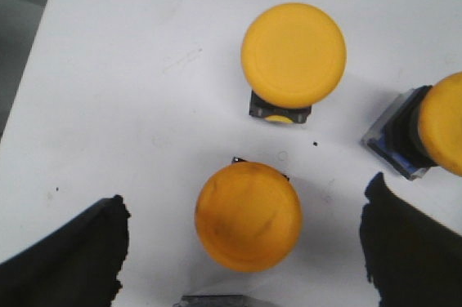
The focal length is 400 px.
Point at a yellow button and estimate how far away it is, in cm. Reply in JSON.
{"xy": [293, 49], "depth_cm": 14.4}
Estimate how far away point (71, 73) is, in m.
0.22
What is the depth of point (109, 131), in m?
0.22
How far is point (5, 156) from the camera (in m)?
0.22
